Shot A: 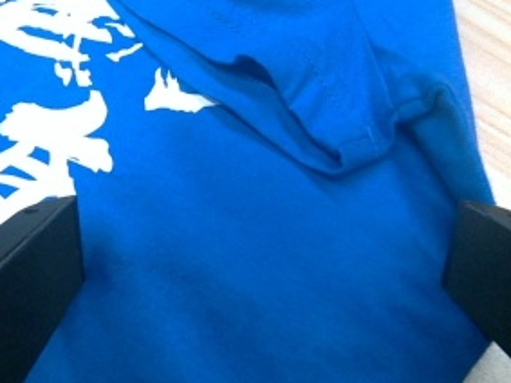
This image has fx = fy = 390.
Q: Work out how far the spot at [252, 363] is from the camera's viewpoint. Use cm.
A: 8.5
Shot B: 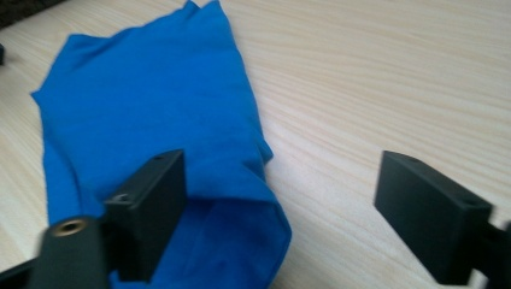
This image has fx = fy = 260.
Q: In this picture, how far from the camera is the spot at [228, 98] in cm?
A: 19.6
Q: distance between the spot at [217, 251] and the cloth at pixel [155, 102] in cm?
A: 12.2
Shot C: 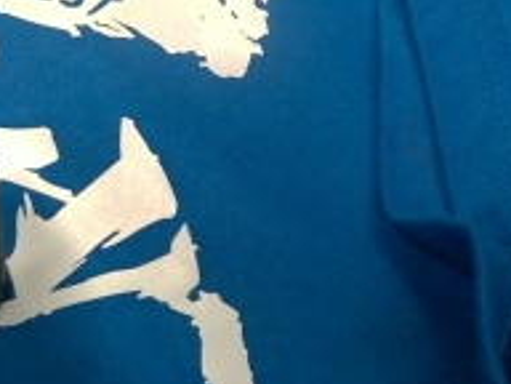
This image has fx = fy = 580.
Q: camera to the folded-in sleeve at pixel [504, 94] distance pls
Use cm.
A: 10.8
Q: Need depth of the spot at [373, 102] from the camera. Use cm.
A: 11.1
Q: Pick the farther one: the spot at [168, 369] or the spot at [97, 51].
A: spot at [97, 51]
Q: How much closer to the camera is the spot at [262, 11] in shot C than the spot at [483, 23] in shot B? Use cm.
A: 12.4
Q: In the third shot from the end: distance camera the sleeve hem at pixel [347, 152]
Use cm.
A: 9.7
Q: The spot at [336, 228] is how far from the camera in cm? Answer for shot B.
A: 14.2
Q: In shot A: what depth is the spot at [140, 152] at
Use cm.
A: 9.8
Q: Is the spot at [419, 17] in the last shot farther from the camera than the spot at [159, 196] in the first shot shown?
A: Yes
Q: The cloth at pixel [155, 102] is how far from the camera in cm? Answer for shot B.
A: 20.1
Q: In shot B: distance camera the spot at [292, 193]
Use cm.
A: 15.6
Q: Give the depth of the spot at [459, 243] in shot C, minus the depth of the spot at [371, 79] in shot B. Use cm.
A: -11.9
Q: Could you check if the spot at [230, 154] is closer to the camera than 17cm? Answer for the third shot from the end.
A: Yes
